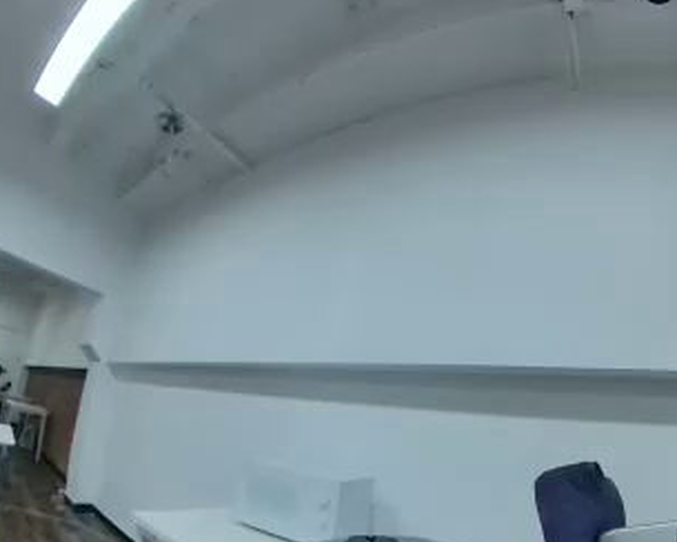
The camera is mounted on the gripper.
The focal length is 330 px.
Question: What's nearer the camera in this picture, the spot at pixel (564, 334) or the spot at pixel (207, 309)?
Answer: the spot at pixel (564, 334)

Question: The spot at pixel (347, 389) is how far from the spot at pixel (347, 189) in meters? No need to be exact.
Answer: roughly 1.1 m

Question: The spot at pixel (289, 118) to the spot at pixel (502, 369), how far in meters? No need to be exact.
Answer: roughly 2.1 m

Question: Give the depth of the spot at pixel (347, 189) relative to the camera. I need it in meters. No need to be exact.
Answer: roughly 2.0 m

Question: How far does the spot at pixel (140, 129) lie from the point of view of this shot in meters? No need to be exact.
Answer: roughly 2.8 m

Question: Could you estimate how far the spot at pixel (289, 118) is from the camera in meters? No need to be exact.
Answer: roughly 2.3 m

Question: camera to the spot at pixel (502, 369) distance pls
I need it in meters. No need to be exact.
Answer: roughly 1.1 m

